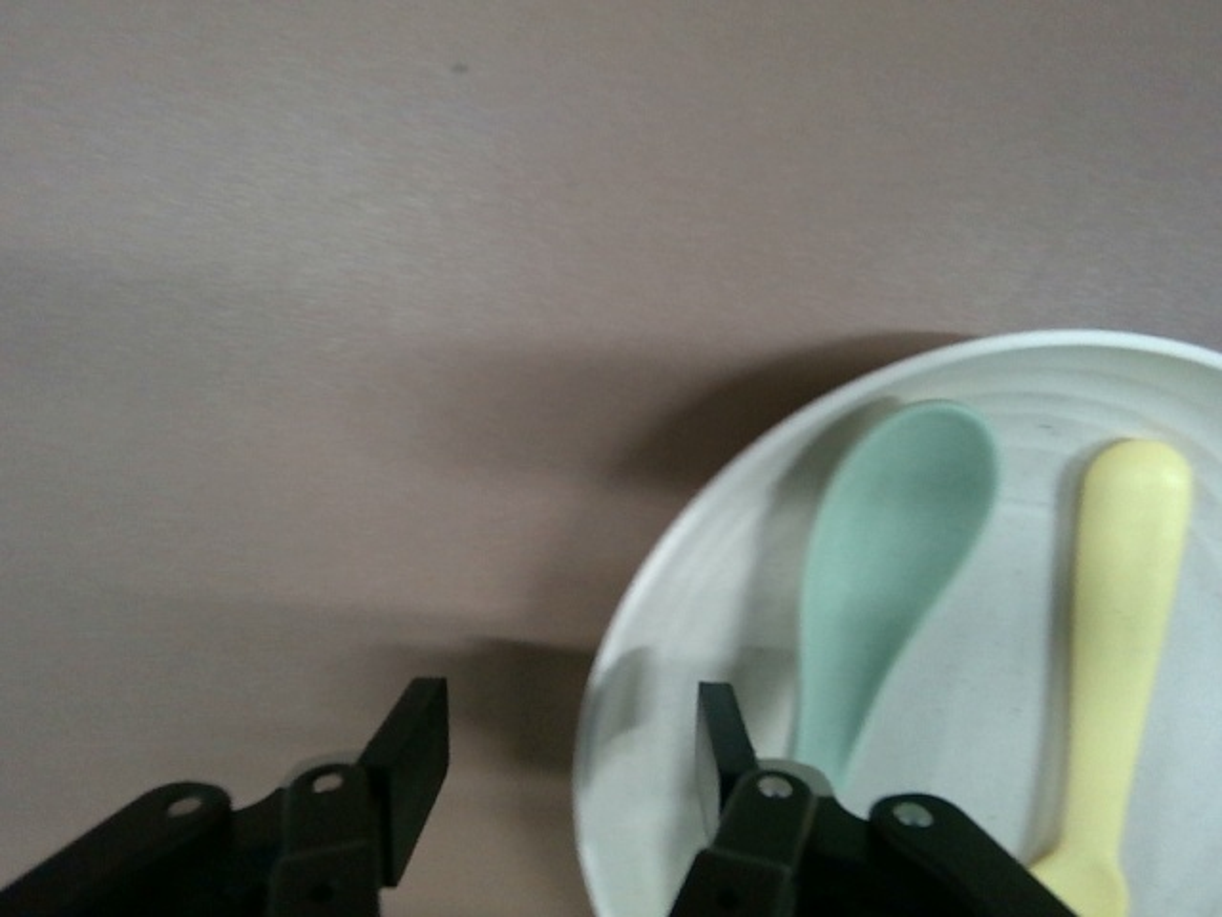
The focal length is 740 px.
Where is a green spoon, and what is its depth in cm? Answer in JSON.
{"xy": [890, 564], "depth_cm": 17.2}
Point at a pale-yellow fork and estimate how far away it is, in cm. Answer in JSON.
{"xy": [1119, 631], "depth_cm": 17.9}
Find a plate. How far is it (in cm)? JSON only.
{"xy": [995, 763], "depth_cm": 19.0}
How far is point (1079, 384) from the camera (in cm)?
16.9
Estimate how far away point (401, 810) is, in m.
0.128
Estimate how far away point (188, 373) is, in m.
0.163
